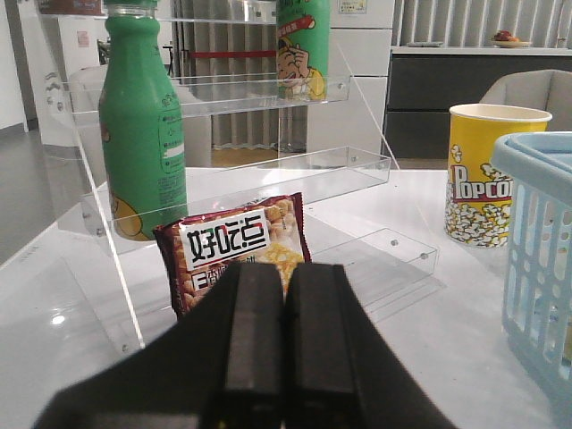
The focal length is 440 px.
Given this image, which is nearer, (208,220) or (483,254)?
(208,220)

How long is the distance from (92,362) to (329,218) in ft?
1.329

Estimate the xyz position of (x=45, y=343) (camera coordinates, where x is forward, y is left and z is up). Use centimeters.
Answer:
(40.8, 22.3, -13.8)

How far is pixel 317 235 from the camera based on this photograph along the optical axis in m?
0.634

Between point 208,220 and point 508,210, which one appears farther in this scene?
point 508,210

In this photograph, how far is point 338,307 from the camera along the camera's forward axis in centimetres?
9.2

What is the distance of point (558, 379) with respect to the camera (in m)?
0.338

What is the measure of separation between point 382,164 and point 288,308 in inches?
18.53

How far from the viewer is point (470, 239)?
60.2 cm

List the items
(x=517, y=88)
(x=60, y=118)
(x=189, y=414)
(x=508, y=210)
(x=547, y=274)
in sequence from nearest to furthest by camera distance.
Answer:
(x=189, y=414)
(x=547, y=274)
(x=60, y=118)
(x=508, y=210)
(x=517, y=88)

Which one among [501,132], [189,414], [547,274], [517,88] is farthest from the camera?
[517,88]

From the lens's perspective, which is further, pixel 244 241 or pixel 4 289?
pixel 4 289

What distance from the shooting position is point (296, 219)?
41.6cm

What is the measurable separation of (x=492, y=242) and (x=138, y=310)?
0.454 metres

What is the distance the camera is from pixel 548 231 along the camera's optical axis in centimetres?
34.2

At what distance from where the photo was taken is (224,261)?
36.7 centimetres

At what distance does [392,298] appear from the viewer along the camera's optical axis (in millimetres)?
483

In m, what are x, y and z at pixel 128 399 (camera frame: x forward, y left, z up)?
(0.061, 0.022, -0.028)

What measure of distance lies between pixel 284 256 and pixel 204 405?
34.3cm

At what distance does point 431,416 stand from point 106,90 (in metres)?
0.350

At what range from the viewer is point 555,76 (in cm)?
159.5

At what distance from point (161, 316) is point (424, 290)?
0.952 feet

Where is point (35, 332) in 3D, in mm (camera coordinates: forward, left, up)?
(422, 240, -132)
